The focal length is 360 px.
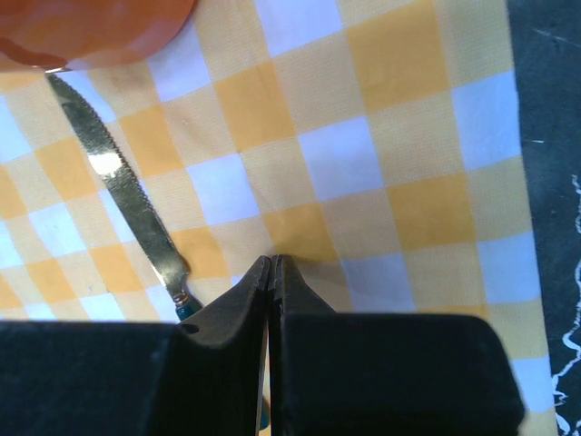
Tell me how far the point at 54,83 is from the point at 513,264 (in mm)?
194

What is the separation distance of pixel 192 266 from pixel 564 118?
0.494 feet

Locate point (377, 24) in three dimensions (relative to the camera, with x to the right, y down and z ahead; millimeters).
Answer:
(26, -60, 108)

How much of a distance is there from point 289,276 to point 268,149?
49 millimetres

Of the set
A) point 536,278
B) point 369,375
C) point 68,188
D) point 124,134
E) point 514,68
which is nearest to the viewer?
point 369,375

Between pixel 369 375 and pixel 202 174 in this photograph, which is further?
pixel 202 174

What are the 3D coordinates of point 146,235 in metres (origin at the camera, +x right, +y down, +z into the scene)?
(-0.068, 0.007, 0.169)

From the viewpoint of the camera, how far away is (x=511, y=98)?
0.10 meters

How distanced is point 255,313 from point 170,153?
0.09 meters

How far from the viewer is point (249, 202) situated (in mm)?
145

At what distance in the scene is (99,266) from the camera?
0.606ft

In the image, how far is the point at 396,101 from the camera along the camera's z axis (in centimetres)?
11.5

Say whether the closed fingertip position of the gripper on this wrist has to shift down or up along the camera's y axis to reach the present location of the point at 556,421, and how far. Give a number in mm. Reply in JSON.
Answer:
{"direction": "down", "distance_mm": 65}

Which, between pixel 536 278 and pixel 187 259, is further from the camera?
pixel 187 259

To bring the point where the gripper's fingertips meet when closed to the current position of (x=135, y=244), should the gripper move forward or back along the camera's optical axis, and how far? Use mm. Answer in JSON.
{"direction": "forward", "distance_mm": 22}

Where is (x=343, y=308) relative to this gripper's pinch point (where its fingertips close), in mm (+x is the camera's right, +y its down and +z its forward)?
(31, 20, 3)

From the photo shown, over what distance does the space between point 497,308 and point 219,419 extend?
0.12 metres

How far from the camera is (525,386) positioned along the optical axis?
0.14 meters

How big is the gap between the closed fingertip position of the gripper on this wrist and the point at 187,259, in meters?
0.04

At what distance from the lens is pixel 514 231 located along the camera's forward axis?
120 millimetres

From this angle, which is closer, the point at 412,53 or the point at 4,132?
the point at 412,53

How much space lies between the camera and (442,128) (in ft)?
0.37

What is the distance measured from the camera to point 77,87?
0.15m

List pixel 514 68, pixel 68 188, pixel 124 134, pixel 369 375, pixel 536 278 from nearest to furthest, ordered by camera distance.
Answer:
pixel 369 375 < pixel 514 68 < pixel 536 278 < pixel 124 134 < pixel 68 188

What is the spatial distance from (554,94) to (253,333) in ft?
0.35

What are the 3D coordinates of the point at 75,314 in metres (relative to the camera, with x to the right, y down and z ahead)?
(-0.125, 0.054, 0.205)

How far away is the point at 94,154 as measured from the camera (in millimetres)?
158
